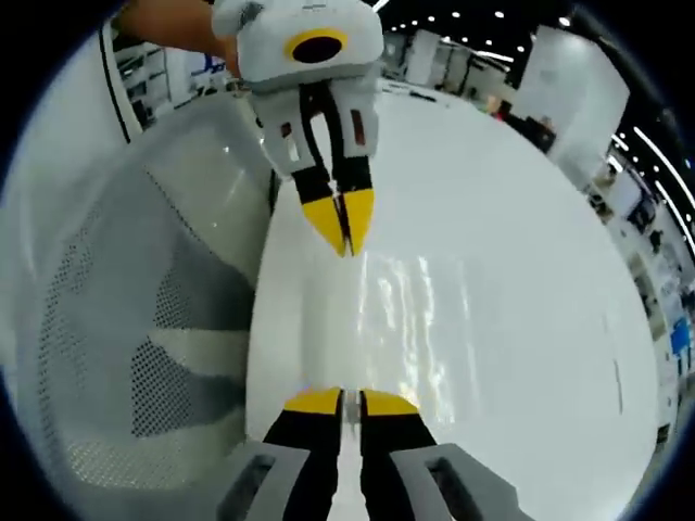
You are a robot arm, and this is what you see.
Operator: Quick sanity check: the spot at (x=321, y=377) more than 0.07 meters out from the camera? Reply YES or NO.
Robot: YES.
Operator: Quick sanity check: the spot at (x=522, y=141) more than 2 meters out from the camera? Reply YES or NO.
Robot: NO.
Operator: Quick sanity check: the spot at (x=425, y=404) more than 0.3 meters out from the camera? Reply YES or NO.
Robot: NO.
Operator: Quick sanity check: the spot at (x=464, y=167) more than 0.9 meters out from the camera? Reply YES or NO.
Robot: NO.
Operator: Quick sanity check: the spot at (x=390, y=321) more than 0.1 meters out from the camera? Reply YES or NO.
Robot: YES.
